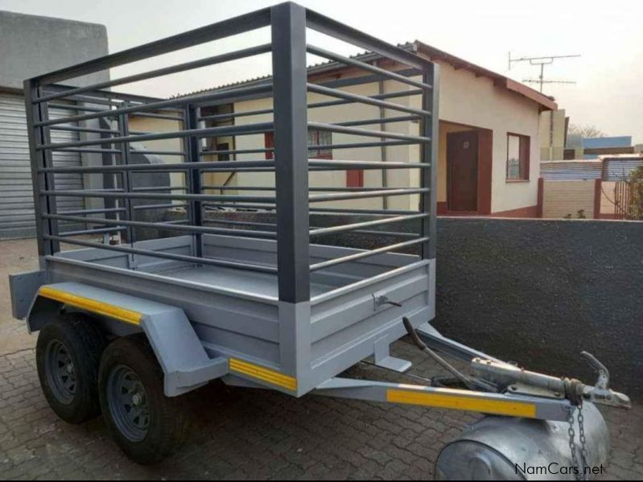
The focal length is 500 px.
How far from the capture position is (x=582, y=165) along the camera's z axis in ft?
59.2

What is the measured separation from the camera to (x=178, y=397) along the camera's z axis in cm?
268

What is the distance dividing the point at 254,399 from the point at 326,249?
4.11 ft

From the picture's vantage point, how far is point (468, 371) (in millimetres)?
4047

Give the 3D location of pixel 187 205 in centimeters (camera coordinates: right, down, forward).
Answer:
(-130, -34, 488)

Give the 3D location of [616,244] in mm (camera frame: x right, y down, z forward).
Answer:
(2115, 23, 3602)

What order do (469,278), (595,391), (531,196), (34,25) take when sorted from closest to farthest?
1. (595,391)
2. (469,278)
3. (34,25)
4. (531,196)

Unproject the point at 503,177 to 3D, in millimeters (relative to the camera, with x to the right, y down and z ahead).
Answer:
(4698, -1642, 12953)

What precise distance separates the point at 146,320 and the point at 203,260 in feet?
1.43

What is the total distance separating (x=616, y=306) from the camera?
143 inches

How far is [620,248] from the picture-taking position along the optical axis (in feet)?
11.8

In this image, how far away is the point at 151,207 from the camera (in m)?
4.77

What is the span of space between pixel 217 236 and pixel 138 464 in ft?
7.94

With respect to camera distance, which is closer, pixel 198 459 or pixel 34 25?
pixel 198 459

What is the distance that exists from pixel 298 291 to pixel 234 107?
32.7 feet

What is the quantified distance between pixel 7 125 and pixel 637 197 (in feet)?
37.9

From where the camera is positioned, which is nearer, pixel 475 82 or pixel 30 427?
pixel 30 427

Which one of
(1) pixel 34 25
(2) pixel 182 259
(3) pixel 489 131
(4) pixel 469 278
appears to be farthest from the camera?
(3) pixel 489 131

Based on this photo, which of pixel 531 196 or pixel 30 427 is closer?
pixel 30 427

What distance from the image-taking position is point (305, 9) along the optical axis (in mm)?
2301

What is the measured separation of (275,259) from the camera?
4.30 m

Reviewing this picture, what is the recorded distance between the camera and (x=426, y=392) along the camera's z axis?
2.45 m

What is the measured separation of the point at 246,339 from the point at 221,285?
1.44 metres
